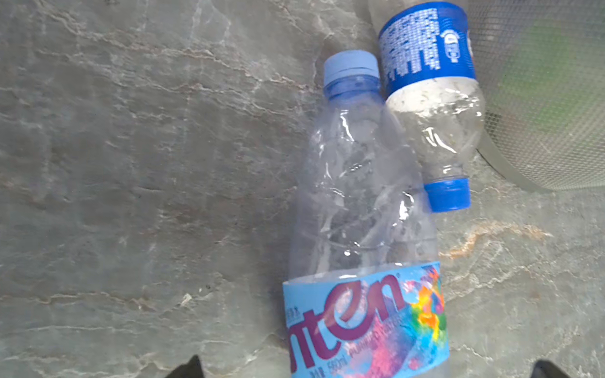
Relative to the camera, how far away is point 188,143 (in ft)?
0.610

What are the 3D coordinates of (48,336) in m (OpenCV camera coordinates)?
(-0.106, 0.059, 0.158)

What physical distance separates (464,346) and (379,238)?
129 millimetres

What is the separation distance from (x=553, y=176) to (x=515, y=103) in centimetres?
7.0

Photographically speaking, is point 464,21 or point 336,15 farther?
point 336,15

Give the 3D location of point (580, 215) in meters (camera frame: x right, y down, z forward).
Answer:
(0.268, 0.024, 0.276)

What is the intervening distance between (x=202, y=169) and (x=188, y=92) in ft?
0.131

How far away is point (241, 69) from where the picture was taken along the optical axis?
20.1 centimetres

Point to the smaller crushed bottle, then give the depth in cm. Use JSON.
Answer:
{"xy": [427, 63], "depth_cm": 17.9}

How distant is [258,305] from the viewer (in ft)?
0.603

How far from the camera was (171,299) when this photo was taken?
17.2 cm

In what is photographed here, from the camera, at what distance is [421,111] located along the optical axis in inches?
7.12

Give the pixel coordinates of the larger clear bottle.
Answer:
(365, 314)

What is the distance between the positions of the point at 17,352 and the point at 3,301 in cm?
2.1

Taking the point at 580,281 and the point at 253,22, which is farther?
the point at 580,281

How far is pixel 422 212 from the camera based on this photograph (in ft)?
0.562

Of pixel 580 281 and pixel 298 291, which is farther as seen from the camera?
pixel 580 281

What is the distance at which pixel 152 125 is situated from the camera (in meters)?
0.182

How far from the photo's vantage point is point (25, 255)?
16.1cm
